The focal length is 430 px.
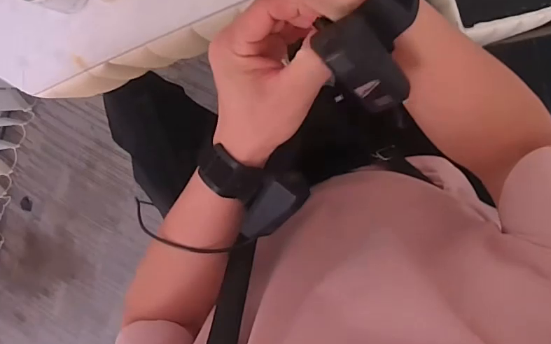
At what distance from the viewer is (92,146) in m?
1.128

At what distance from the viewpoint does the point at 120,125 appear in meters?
0.673

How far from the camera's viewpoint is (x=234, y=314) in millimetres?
325

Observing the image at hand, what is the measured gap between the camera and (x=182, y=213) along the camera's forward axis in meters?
0.385

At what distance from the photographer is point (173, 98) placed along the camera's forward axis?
614 millimetres

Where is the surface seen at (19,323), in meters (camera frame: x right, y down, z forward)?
(-0.816, 0.534, 1.165)

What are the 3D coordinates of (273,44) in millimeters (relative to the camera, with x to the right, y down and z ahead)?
(-1, -96, 314)

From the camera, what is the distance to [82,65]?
1.333ft

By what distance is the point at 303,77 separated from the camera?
29.0cm

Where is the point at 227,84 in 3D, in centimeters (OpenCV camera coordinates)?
(-3.5, -6.4, 30.8)

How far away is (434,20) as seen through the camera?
0.897 feet

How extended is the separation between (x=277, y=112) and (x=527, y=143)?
0.205 m

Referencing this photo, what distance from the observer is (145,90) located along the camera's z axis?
62.7 centimetres
